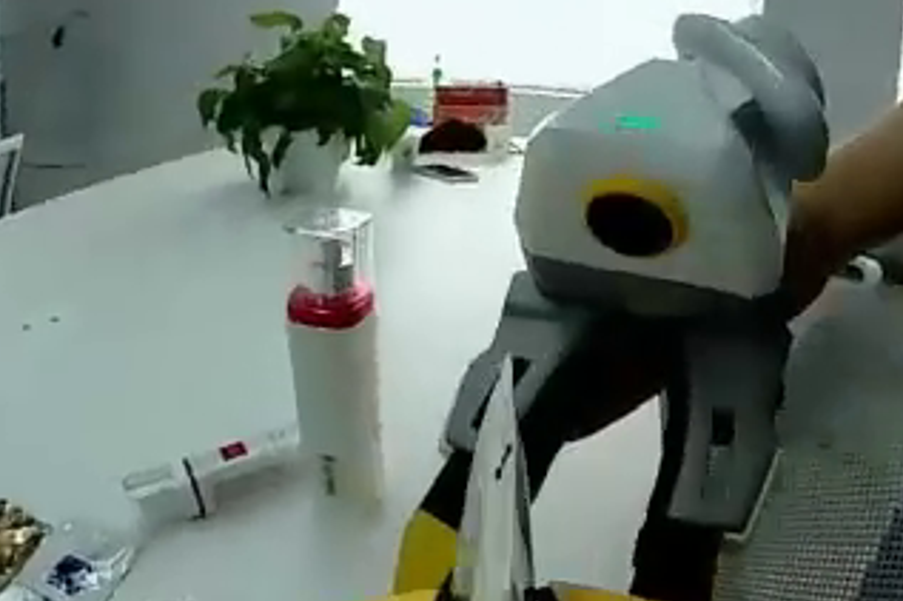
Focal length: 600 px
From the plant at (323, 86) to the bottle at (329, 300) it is 31 inches.
